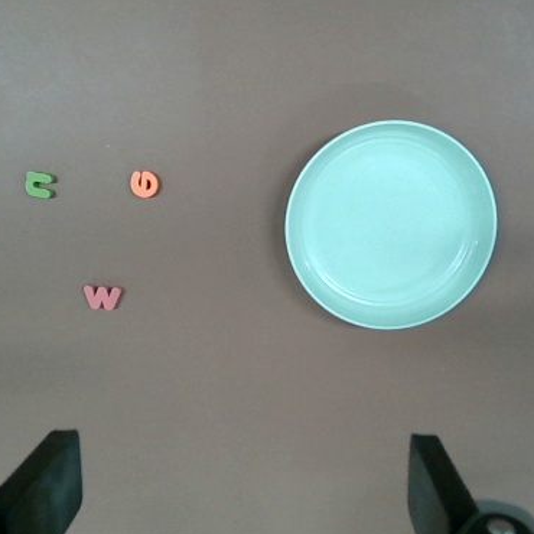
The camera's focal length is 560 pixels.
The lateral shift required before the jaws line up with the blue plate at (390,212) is 114 mm right.
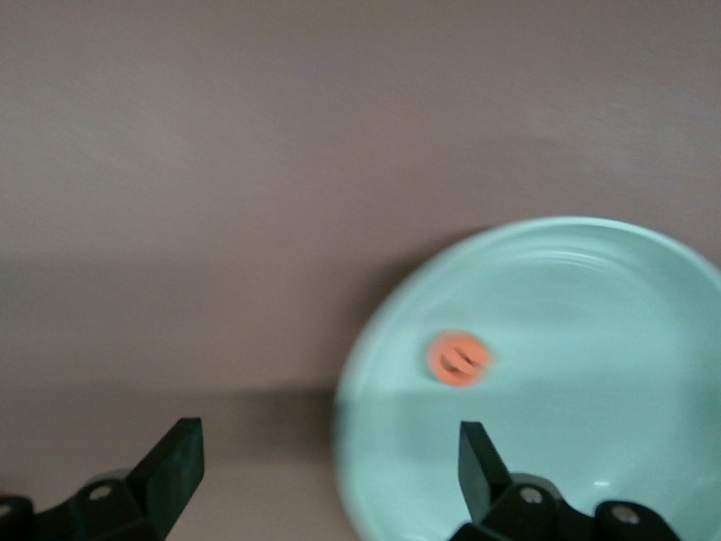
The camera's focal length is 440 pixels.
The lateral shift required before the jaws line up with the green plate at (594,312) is 122 mm right.
